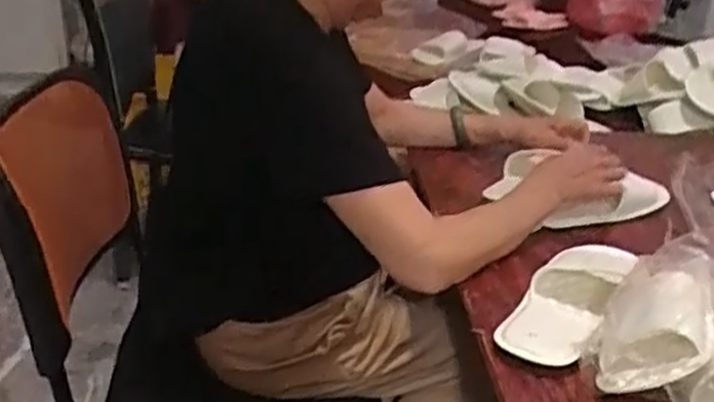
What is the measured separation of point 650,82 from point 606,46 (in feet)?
1.64

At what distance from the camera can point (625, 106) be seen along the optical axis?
1.51 m

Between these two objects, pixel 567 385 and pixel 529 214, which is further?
pixel 529 214

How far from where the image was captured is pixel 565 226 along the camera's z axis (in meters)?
0.94

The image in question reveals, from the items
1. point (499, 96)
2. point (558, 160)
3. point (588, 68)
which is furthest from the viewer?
point (588, 68)

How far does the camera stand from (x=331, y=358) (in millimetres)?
988

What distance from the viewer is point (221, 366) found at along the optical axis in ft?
3.27

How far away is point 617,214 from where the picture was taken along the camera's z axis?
980 mm

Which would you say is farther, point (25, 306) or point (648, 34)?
point (648, 34)

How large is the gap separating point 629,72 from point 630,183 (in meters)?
0.71

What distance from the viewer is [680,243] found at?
0.78 m

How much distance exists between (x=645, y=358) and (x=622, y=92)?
100.8cm

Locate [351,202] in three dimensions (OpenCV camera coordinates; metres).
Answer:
(-0.006, 0.002, 0.771)

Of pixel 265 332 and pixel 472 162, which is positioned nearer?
pixel 265 332

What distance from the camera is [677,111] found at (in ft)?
4.64

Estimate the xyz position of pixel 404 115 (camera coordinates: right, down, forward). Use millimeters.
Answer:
(78, -140, 1221)

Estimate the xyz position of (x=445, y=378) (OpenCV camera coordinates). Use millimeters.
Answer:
(128, 256, 1077)

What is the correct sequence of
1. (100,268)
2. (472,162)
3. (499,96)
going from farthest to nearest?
(100,268) → (499,96) → (472,162)

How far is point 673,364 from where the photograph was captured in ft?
1.99

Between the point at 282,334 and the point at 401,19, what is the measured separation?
4.378 feet

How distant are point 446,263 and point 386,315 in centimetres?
22.7

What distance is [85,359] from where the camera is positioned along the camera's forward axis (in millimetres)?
2019

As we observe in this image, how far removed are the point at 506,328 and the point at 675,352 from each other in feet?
0.53
